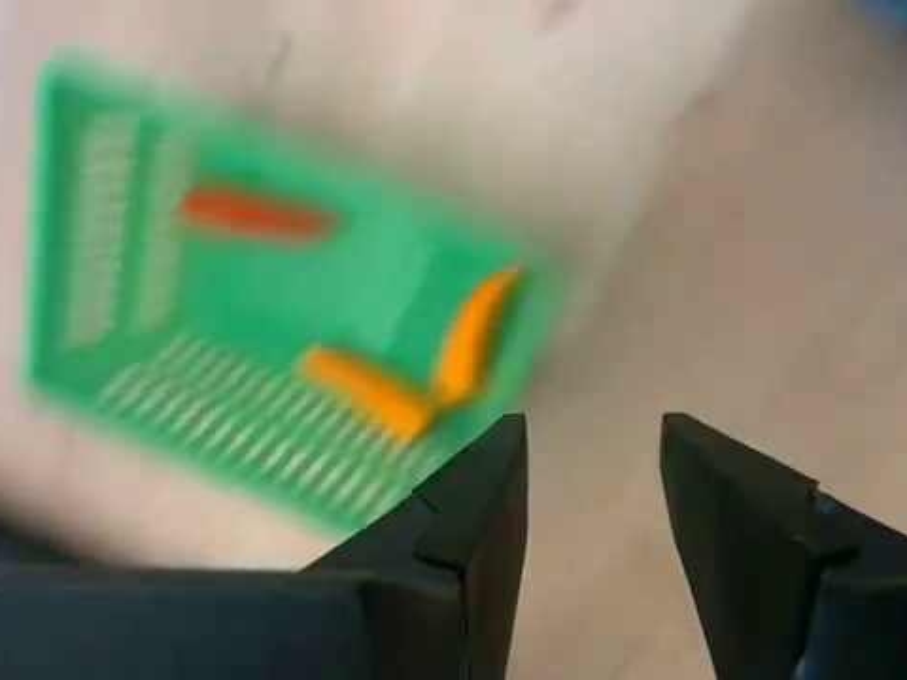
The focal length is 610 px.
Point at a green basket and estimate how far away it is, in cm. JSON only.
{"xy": [178, 314], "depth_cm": 23.5}
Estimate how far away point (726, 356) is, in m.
0.212
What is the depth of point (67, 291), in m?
0.191
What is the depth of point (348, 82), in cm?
20.1
